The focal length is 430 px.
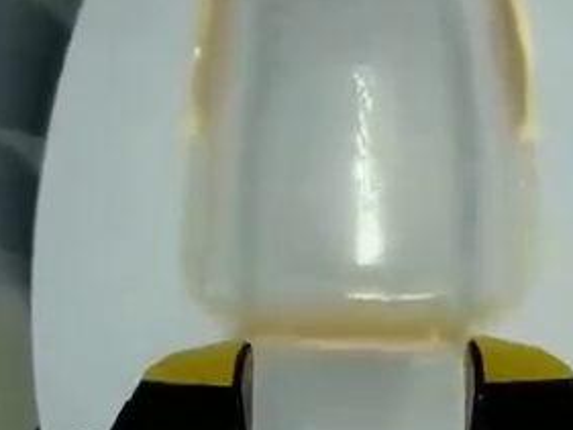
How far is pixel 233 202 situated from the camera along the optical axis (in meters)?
0.210

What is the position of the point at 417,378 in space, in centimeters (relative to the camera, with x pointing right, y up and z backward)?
(5.6, -7.7, -18.3)

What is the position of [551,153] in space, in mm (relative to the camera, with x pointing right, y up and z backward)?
(134, 27, -188)

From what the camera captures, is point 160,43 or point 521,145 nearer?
point 521,145

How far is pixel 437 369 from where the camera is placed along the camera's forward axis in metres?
0.182

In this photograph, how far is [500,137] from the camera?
0.194 meters

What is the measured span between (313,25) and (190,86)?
0.249ft

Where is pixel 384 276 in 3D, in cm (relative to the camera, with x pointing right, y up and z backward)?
(4.4, -2.9, -19.3)

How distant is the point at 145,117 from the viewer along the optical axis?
0.227 meters

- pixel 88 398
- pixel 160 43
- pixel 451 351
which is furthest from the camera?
pixel 160 43

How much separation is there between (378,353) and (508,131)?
12.7 cm

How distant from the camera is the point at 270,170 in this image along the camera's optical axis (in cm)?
21.0

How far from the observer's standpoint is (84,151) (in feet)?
0.755

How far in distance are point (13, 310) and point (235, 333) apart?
0.138m

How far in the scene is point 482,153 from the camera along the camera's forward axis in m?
0.194

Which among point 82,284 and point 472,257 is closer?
point 472,257

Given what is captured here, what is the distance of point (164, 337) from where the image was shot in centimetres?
20.5

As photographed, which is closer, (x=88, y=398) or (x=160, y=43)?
(x=88, y=398)

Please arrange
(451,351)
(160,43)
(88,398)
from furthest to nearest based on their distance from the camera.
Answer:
(160,43) > (88,398) > (451,351)

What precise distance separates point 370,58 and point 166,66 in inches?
4.55

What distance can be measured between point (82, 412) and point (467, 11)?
31.5 cm

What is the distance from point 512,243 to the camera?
0.607ft

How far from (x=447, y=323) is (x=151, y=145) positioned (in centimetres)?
17.3
